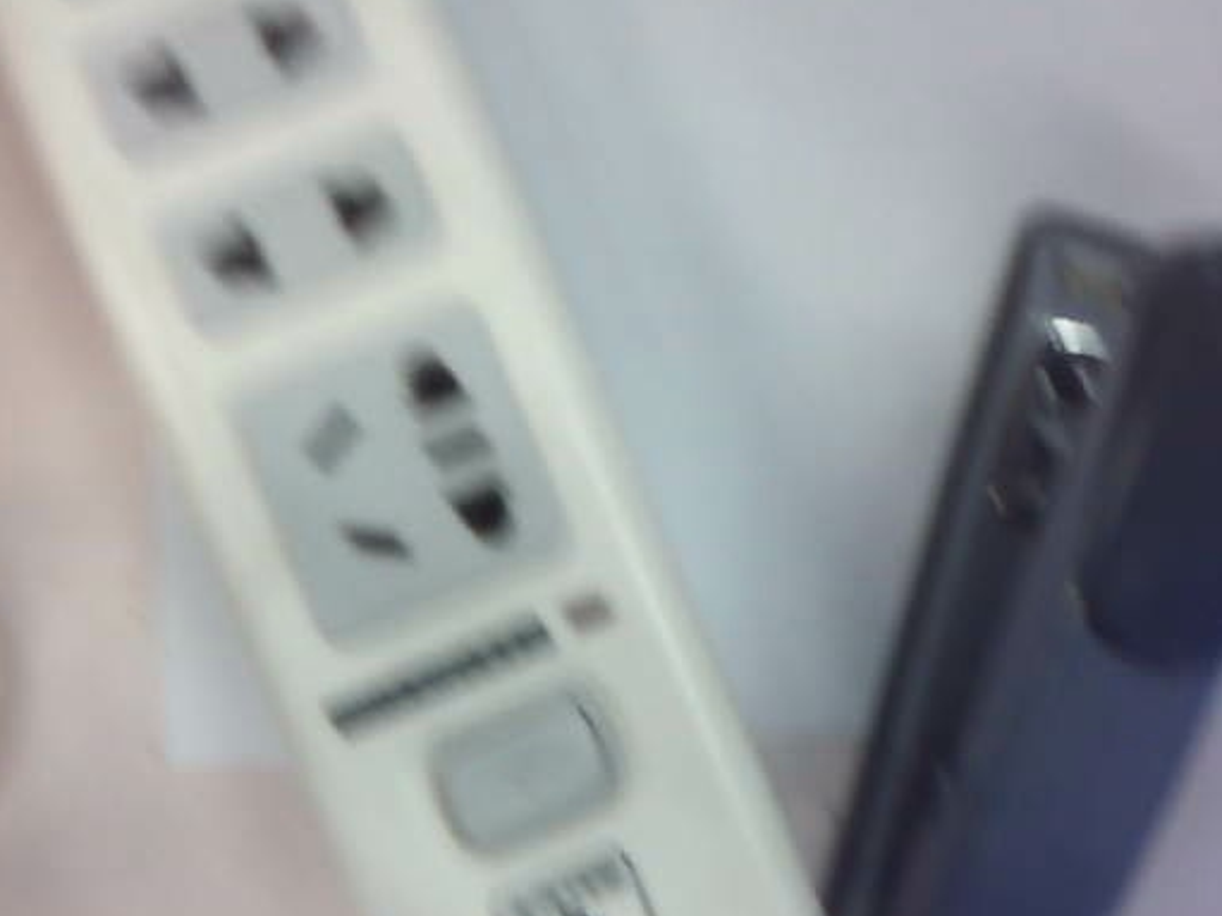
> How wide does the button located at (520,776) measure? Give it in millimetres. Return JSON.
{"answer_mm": 21}
